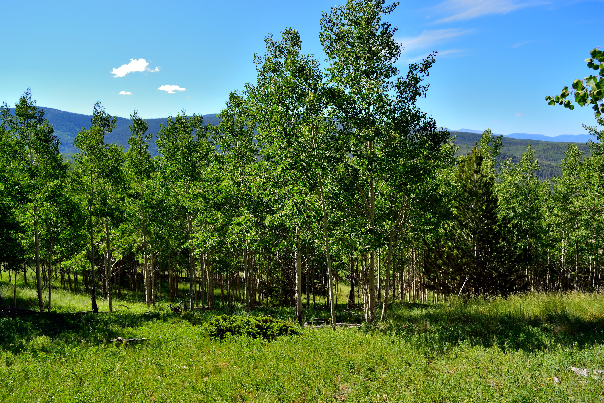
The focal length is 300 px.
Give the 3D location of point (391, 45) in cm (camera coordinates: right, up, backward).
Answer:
(391, 684, -1339)

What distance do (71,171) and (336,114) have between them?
3884 centimetres

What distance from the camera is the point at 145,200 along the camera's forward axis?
23141mm

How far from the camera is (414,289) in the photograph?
35750 mm

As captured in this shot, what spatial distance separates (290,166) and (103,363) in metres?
9.50

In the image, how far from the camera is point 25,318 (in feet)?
55.0

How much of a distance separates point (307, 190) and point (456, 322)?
27.5ft

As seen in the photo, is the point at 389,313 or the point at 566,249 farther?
the point at 566,249

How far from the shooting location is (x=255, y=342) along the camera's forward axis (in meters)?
11.1

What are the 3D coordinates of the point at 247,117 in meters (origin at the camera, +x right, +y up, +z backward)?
(-3.65, 5.66, -20.48)

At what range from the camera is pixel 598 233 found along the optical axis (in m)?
27.6

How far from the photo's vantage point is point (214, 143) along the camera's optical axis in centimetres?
2439

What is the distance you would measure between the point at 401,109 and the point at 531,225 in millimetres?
25915

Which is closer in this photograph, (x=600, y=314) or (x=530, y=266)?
(x=600, y=314)

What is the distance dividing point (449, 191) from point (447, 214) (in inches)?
46.5

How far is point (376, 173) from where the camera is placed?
1286 centimetres

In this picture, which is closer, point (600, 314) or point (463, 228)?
point (600, 314)

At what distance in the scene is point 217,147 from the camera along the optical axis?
26.5 meters

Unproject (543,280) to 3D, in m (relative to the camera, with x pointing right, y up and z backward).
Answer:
(34.12, -11.14, -43.16)

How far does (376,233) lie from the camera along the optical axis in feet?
41.7

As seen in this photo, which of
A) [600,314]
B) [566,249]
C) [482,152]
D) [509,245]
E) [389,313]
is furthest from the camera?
[482,152]

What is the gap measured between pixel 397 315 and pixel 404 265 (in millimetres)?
17319

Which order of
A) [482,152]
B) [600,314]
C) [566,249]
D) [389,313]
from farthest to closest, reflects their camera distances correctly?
[482,152] → [566,249] → [389,313] → [600,314]
